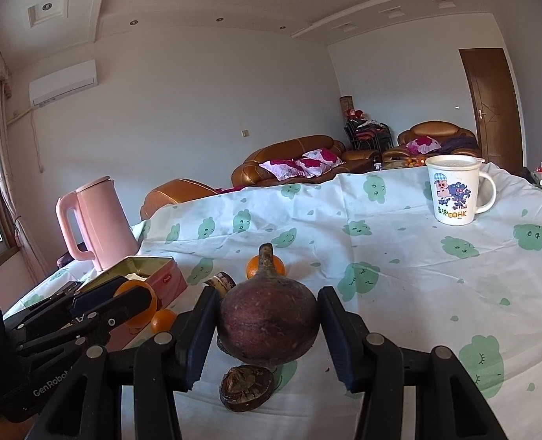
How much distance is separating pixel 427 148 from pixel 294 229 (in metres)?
3.327

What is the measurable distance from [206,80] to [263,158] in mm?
1288

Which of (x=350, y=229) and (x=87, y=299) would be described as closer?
(x=87, y=299)

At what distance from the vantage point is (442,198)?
0.979ft

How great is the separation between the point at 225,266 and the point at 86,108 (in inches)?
104.42

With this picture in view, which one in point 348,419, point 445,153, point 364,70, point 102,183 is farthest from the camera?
point 364,70

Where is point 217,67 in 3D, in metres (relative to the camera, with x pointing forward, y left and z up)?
(2.688, 0.692, 2.040)

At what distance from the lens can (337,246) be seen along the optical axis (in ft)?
1.055

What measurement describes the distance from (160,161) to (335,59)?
4008mm

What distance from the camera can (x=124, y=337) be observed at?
223mm

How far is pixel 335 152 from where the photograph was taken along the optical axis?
11.515 ft

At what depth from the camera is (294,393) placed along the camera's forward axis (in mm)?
140

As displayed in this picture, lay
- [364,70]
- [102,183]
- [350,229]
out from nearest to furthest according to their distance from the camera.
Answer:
[350,229] → [102,183] → [364,70]

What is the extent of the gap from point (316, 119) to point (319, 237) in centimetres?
399.5

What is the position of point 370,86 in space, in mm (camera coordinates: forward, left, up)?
(3776, -1876, 2537)

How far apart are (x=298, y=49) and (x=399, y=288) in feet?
15.052

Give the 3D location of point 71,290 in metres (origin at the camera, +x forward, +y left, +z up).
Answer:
(0.391, 0.453, -0.154)

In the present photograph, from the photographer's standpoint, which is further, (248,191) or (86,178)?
(86,178)

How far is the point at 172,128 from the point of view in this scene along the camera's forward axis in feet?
8.040

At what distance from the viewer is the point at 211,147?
9.116 feet

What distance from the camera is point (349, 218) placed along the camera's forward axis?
42.9 cm

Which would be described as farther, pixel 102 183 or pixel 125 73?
pixel 125 73

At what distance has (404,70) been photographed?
315.1 cm
